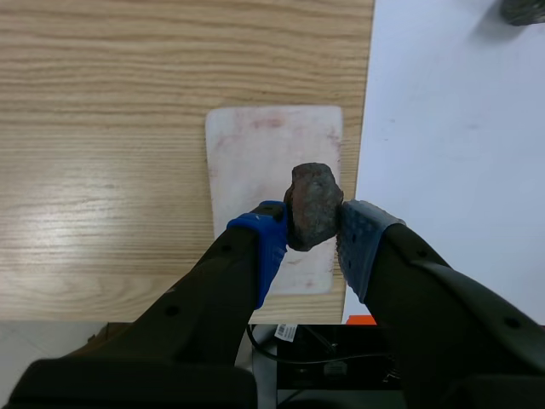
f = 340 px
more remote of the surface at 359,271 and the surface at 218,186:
The surface at 218,186
